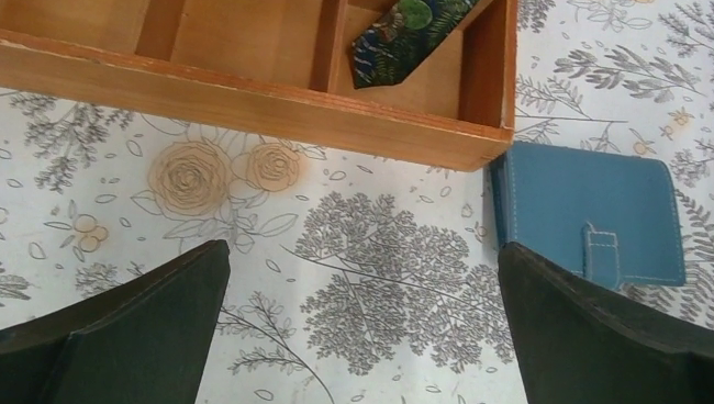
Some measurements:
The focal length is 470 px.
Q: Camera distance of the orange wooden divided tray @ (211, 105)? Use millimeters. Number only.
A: 219
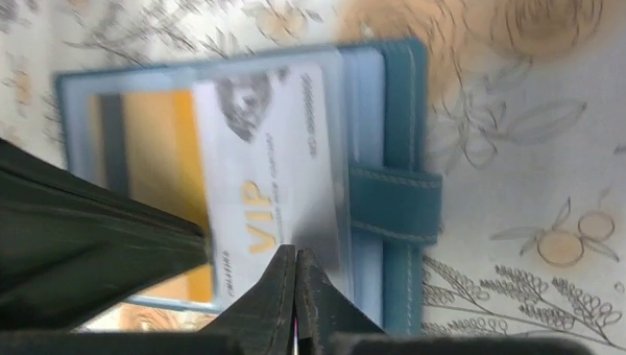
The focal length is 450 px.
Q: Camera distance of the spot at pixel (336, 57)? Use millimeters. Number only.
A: 142
